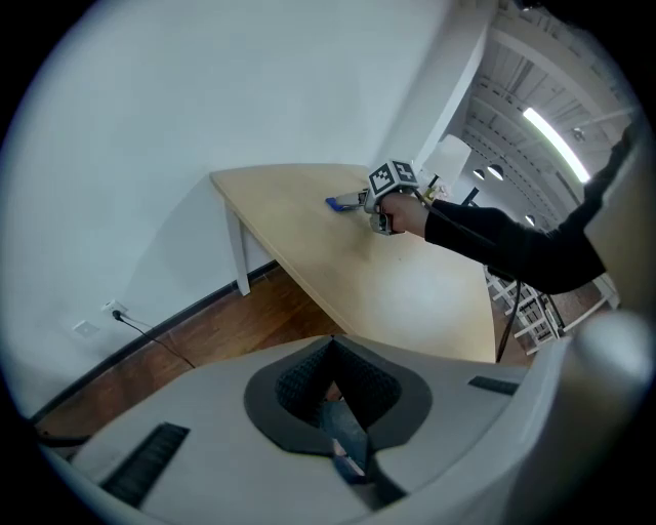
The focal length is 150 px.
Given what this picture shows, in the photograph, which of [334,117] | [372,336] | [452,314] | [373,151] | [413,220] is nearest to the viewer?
[372,336]

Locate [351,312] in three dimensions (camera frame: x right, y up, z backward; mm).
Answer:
(36, -83, -239)

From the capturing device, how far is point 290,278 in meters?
1.094

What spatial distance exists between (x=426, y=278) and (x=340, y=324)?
0.291 meters

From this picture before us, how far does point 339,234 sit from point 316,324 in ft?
2.484

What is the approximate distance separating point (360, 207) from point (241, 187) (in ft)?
1.224

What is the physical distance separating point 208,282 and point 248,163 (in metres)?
0.605

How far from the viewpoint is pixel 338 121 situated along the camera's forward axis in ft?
1.907

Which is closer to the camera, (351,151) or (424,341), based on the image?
(424,341)

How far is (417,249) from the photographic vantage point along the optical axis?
1.502 feet

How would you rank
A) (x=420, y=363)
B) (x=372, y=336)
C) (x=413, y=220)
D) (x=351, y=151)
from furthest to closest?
(x=351, y=151), (x=413, y=220), (x=372, y=336), (x=420, y=363)

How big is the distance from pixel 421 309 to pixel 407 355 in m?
0.276

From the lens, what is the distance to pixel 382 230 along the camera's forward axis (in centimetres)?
34.6

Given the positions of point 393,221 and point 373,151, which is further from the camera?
point 373,151

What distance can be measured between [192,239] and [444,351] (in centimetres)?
82.5

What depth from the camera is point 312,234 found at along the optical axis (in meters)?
0.331

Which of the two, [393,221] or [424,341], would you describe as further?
[393,221]

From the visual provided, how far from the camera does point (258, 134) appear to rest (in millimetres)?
402

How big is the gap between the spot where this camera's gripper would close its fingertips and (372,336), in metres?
0.143

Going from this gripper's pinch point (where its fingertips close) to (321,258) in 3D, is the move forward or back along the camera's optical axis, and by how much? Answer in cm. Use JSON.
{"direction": "forward", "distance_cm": 18.3}

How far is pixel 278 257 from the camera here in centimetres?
27.2

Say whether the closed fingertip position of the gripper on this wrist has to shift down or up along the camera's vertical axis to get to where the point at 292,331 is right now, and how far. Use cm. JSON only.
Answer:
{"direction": "down", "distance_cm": 37.3}

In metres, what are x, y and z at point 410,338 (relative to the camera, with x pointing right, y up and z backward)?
(0.146, -0.140, -0.241)

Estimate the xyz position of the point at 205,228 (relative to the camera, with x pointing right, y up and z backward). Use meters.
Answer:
(-0.466, 0.123, -0.488)

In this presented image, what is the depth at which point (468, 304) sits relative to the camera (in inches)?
14.83

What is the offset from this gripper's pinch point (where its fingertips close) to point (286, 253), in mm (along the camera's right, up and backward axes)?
(-84, 66, -162)

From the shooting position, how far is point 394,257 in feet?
1.246
